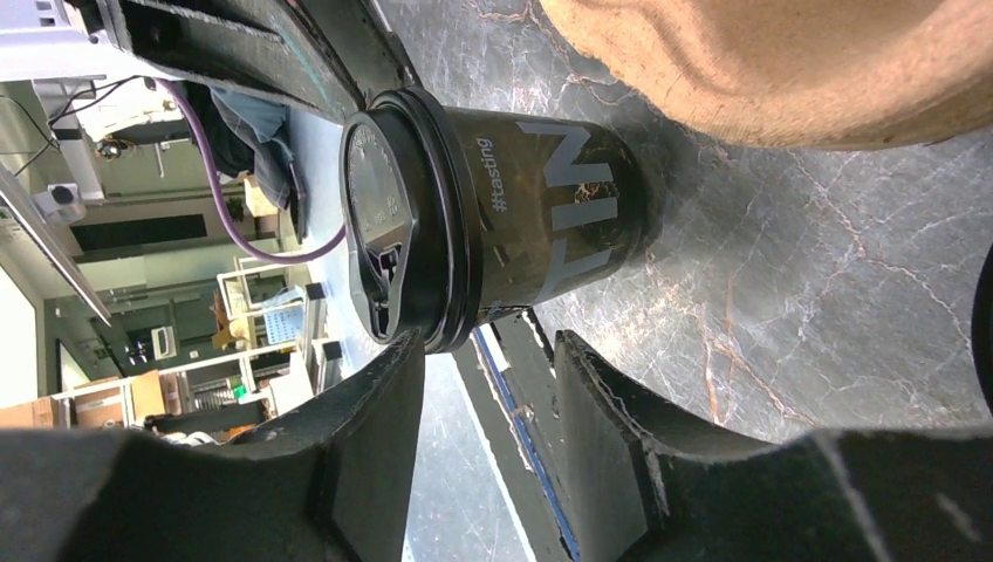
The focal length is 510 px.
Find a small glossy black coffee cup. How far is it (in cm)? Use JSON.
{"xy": [494, 199], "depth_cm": 14.8}
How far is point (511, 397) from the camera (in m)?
0.324
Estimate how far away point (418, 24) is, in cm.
34.9
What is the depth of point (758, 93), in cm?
7.6
